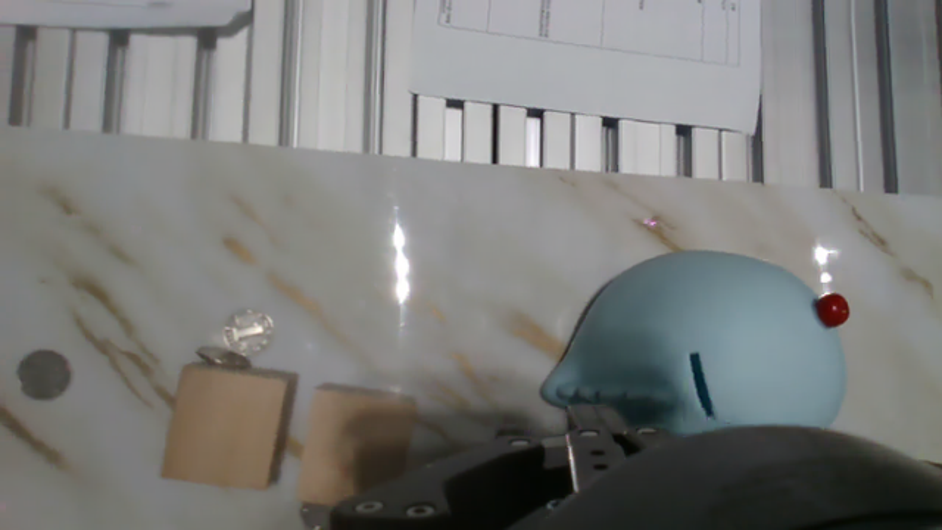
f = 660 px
Operator: Hooking the pale blue piggy bank at (704,351) and towing it rightward across the picture would take it which way, toward the centre or away from the centre?
Robot: away from the centre
Operator: If the image is cropped to the columns between its right edge and the small grey coin at (44,373)'s center, is the pale blue piggy bank at (704,351)'s center inside the crop?
Robot: yes
